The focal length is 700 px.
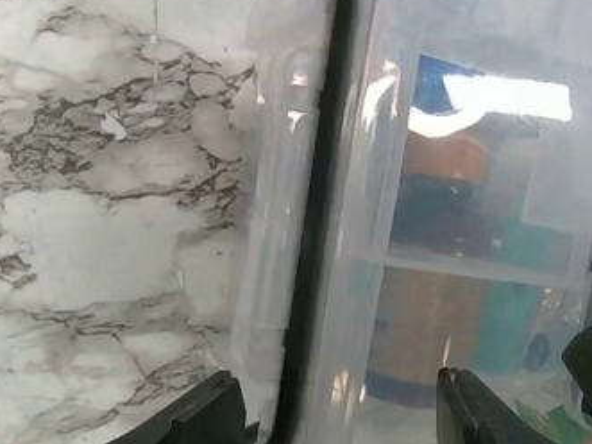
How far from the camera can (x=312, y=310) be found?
0.453 feet

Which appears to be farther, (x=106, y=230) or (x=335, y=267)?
(x=106, y=230)

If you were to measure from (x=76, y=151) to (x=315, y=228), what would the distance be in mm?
135

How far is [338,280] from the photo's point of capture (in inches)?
5.40

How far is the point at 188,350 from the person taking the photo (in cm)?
26.4

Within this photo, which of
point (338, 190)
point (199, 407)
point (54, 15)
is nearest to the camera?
point (199, 407)

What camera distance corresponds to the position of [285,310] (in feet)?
0.474

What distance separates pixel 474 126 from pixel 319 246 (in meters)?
0.041

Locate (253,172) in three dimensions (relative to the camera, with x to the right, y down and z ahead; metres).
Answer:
(-0.015, -0.018, 0.265)

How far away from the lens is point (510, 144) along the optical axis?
0.146 m

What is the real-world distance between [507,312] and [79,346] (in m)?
0.161

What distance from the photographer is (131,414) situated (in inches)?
10.23

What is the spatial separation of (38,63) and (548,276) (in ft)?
0.578

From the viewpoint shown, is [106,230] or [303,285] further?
[106,230]

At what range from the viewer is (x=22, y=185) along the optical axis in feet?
0.797

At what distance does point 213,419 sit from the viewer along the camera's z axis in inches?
4.71

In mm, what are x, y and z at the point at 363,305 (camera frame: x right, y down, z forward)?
(14, 17, 139)

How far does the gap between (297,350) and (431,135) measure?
0.165 ft

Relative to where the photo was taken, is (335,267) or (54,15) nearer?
(335,267)

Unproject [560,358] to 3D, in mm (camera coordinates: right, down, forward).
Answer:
(62, 32, 156)

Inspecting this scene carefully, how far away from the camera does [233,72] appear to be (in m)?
0.259

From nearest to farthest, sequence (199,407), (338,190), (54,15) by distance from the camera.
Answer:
(199,407) → (338,190) → (54,15)
